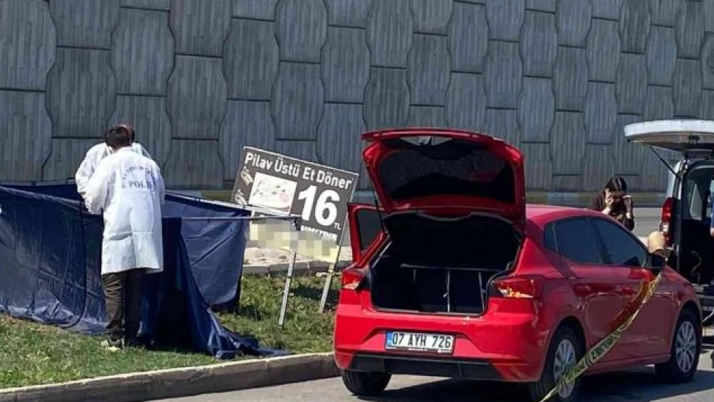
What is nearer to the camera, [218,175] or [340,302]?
[340,302]

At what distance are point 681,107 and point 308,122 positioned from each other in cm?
1253

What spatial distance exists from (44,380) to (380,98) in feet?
65.7

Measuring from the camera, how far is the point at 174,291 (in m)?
11.9

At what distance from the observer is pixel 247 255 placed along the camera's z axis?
16960 millimetres

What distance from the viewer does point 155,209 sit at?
11630 millimetres

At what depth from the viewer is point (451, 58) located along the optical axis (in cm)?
3094

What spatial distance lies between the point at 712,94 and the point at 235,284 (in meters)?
26.3

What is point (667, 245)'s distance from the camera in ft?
48.3

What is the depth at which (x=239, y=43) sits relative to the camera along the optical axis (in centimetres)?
2690

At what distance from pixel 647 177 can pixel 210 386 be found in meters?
27.2

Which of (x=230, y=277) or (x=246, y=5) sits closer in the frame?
(x=230, y=277)

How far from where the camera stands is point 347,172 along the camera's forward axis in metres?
13.6

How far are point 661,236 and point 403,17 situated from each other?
52.2 ft

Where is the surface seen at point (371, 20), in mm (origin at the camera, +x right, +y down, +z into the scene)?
(284, -3646, 29196)

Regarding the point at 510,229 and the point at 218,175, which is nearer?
the point at 510,229

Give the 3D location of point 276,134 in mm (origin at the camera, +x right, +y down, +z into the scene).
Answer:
(-1542, -1273, 27618)

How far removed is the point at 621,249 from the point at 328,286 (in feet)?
11.4

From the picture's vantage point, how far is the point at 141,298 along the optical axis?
465 inches

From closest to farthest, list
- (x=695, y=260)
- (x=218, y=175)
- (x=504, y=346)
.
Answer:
(x=504, y=346) → (x=695, y=260) → (x=218, y=175)

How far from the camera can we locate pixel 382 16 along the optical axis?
96.9 ft

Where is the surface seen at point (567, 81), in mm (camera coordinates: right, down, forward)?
(4916, -2804, 33849)

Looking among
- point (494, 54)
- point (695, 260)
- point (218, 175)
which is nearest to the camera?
point (695, 260)
